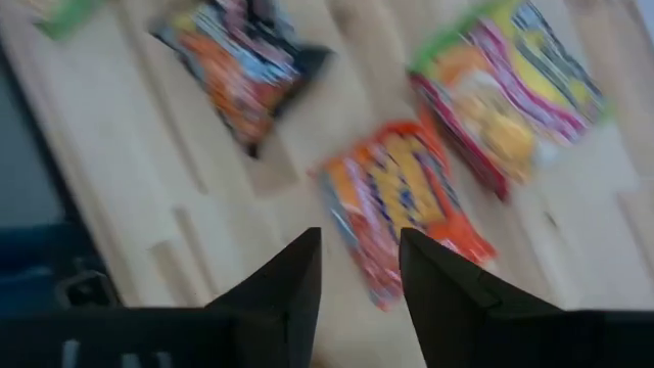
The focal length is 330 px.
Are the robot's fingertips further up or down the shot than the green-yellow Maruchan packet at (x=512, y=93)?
The robot's fingertips are further down in the shot.

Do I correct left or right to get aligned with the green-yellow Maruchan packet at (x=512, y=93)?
From what I can see, right.

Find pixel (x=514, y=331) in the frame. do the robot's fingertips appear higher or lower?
In the frame, the robot's fingertips appear higher than pixel (x=514, y=331).

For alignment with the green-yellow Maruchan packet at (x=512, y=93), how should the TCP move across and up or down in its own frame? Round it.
It's 12 cm to the right and 3 cm up.

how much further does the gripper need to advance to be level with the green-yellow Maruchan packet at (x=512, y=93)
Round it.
Still 16 cm.

